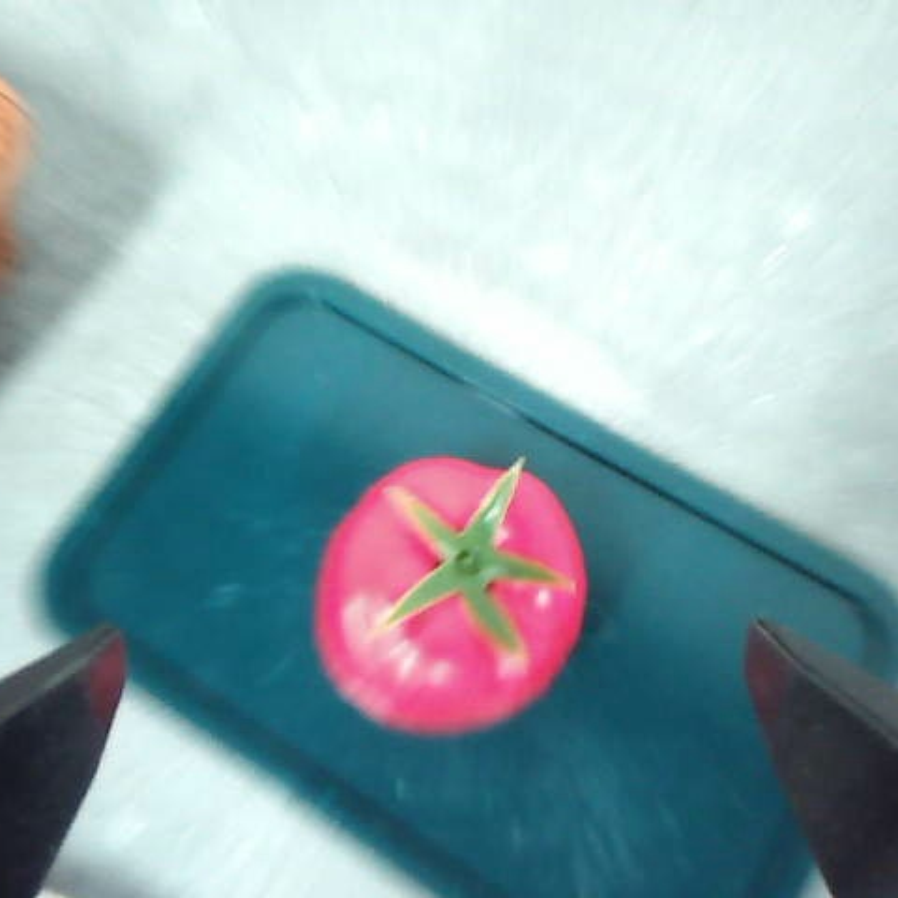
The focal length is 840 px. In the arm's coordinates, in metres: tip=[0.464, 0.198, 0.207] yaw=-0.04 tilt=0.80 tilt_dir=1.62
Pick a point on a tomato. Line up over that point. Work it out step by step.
Tomato: pixel (449, 592)
Where the gripper would land: (475, 750)
Gap right in the picture ≈ -0.004 m
Gap up in the picture ≈ 0.033 m
Picture right, in the arm's axes = (cos(yaw), sin(yaw)) = (cos(-0.04), sin(-0.04)) = (0.999, -0.040)
Picture up, in the arm's axes = (-sin(yaw), cos(yaw)) = (0.040, 0.999)
Move = gap right * picture right + gap up * picture up = -0.004 * (0.999, -0.040) + 0.033 * (0.040, 0.999) = (-0.003, 0.033) m
Target = tip + move = (0.464, 0.198) + (-0.003, 0.033) = (0.461, 0.231) m
Distance to move = sqrt((-0.003)^2 + 0.033^2) = 0.033 m
Lined up already (within 0.02 m)? 0.033 >= 0.02, so no
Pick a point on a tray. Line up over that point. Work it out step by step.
Tray: pixel (223, 515)
Where the gripper would land: (475, 750)
Gap right in the picture ≈ -0.089 m
Gap up in the picture ≈ 0.077 m
Picture right, in the arm's axes = (cos(yaw), sin(yaw)) = (cos(-0.04), sin(-0.04)) = (0.999, -0.040)
Picture up, in the arm's axes = (-sin(yaw), cos(yaw)) = (0.040, 0.999)
Move = gap right * picture right + gap up * picture up = -0.089 * (0.999, -0.040) + 0.077 * (0.040, 0.999) = (-0.086, 0.080) m
Target = tip + move = (0.464, 0.198) + (-0.086, 0.080) = (0.378, 0.278) m
Distance to move = sqrt((-0.086)^2 + 0.080^2) = 0.117 m
Lined up already (within 0.02 m)? 0.117 >= 0.02, so no
